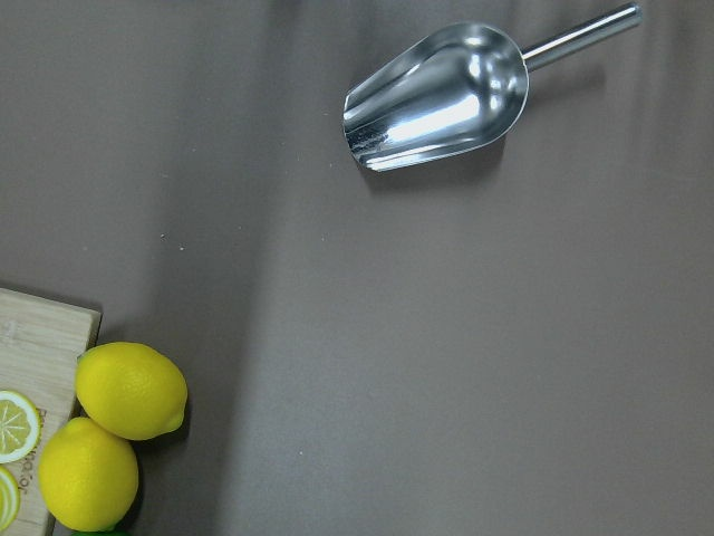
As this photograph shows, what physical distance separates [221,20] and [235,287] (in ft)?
0.739

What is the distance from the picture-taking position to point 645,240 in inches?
17.56

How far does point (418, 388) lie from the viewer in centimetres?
44.0

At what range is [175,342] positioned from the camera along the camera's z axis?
43.4 centimetres

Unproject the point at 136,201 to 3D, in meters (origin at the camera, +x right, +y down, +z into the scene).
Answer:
(-0.186, -0.054, 0.433)

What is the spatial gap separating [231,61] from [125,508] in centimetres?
36.9

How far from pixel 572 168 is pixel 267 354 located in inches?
12.06

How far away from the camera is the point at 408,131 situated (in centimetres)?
42.0

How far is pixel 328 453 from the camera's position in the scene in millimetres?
438

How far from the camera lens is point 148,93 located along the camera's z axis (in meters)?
0.433

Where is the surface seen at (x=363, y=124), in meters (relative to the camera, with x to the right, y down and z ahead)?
(0.004, -0.116, 0.424)

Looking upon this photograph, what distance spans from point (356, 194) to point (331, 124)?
2.48 inches

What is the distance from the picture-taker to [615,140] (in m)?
0.445

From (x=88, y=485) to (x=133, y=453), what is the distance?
0.040 metres

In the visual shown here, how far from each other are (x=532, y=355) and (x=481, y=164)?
17.0 centimetres

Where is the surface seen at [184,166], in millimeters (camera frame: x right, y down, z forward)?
(-146, -84, 434)

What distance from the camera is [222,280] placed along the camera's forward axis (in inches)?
17.13

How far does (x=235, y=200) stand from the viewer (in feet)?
1.428
